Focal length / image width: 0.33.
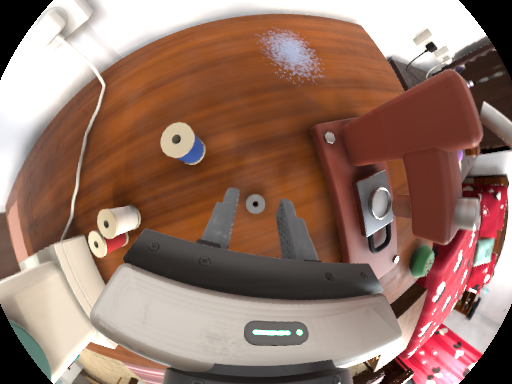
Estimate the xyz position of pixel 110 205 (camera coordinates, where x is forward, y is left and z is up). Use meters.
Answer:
(0.170, 0.200, -0.019)

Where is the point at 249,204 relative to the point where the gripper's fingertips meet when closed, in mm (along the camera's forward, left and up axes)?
(22, 9, -3)

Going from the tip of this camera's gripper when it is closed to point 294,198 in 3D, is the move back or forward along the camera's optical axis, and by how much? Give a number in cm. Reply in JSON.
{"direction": "forward", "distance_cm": 3.8}

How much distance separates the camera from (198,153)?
0.162 meters

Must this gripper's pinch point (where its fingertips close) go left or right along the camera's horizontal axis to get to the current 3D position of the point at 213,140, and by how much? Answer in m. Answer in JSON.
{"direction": "left", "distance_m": 0.050}

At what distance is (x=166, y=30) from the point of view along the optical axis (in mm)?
163

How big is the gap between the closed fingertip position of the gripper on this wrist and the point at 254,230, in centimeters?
4.9

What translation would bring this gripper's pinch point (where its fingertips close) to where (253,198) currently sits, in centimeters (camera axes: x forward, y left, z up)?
(2.3, 0.5, 0.3)

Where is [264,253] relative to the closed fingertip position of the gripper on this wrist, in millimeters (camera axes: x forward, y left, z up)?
(37, -8, -63)

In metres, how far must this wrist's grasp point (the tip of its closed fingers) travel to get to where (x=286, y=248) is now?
0.059

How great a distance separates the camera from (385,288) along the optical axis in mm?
212

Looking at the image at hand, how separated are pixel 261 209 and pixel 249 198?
1.7 centimetres

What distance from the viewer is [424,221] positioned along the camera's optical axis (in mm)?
85

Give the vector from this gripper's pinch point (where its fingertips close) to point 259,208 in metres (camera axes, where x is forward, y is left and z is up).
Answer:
(0.023, -0.002, -0.007)

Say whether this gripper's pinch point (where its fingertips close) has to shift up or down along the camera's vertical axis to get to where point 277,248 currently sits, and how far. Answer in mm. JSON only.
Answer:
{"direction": "down", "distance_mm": 57}

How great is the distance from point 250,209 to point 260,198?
0.61 inches

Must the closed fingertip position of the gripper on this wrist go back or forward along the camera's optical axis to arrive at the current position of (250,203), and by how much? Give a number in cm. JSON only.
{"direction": "forward", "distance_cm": 2.3}

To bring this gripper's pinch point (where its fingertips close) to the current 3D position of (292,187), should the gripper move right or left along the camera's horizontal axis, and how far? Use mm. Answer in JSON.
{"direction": "right", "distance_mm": 40}

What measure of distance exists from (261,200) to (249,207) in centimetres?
1.5

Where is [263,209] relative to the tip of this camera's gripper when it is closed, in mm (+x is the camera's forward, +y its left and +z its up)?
(36, -6, -10)
